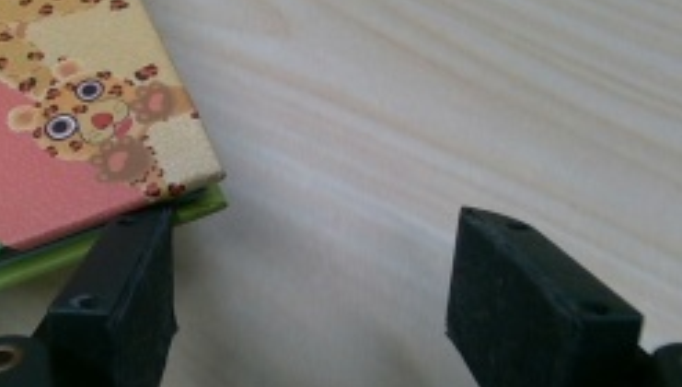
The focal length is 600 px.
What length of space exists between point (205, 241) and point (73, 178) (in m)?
0.048

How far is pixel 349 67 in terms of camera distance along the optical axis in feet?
0.510

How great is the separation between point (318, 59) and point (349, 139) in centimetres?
2.6

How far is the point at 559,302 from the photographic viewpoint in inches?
2.85

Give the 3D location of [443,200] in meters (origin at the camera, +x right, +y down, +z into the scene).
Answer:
(0.022, 0.002, 0.140)

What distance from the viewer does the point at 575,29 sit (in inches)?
6.77

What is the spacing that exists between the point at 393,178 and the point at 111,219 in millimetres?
74

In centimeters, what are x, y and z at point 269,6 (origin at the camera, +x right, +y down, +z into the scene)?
(-2.0, -5.1, 16.3)

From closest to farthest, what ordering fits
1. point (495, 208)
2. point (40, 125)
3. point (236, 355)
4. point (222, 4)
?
point (40, 125) < point (236, 355) < point (495, 208) < point (222, 4)

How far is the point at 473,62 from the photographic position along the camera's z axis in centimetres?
16.2

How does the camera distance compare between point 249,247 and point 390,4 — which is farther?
point 390,4

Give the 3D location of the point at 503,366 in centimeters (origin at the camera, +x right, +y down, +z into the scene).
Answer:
(2.2, 2.3, 8.5)

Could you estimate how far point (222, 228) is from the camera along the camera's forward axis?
0.128 m

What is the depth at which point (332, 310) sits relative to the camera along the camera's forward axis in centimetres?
12.3

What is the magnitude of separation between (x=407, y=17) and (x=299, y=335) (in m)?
0.093

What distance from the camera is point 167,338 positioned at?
8.7 centimetres

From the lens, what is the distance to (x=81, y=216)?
79mm

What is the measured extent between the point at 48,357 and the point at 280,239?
0.072 metres

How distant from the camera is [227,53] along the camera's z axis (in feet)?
0.502

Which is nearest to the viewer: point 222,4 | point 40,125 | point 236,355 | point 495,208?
point 40,125

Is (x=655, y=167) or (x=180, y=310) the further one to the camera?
(x=655, y=167)
